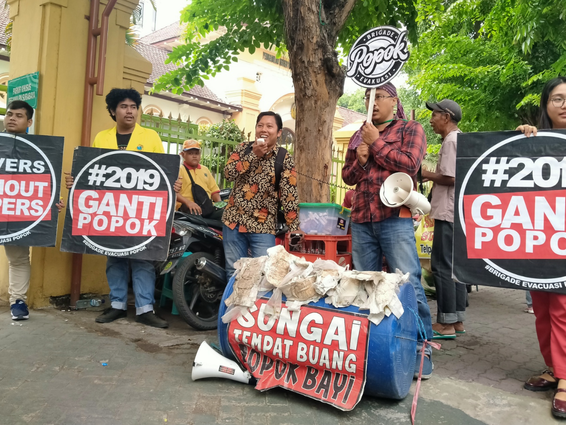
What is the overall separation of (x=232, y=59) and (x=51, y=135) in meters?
4.67

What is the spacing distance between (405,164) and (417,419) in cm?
165

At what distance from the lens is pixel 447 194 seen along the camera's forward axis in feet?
14.9

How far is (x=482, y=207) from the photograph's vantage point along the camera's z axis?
10.9 feet

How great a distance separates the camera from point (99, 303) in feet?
17.3

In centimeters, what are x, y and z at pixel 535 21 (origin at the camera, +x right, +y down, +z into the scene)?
(443, -336, 849)

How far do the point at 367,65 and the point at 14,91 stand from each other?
158 inches

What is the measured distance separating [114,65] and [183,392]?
4.10m

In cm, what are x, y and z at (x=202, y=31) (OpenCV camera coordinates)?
(-145, -326, 857)

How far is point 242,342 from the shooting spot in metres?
3.15

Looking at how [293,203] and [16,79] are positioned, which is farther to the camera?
[16,79]

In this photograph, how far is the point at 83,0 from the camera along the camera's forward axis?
17.3 ft

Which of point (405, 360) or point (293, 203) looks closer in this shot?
point (405, 360)

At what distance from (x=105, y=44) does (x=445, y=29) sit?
522 inches

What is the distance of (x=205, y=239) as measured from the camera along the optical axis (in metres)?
5.04

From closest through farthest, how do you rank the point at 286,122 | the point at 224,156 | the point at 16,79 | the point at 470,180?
the point at 470,180 < the point at 16,79 < the point at 224,156 < the point at 286,122

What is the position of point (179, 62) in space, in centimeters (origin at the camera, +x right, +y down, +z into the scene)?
(-200, -290, 918)

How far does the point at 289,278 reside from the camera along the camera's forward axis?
3.10 metres

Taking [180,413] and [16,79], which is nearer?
[180,413]

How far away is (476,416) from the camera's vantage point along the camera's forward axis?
2926mm

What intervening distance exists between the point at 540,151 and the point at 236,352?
2.41m

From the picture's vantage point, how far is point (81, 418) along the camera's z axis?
102 inches

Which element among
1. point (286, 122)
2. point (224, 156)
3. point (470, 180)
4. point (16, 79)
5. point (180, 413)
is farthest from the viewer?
point (286, 122)
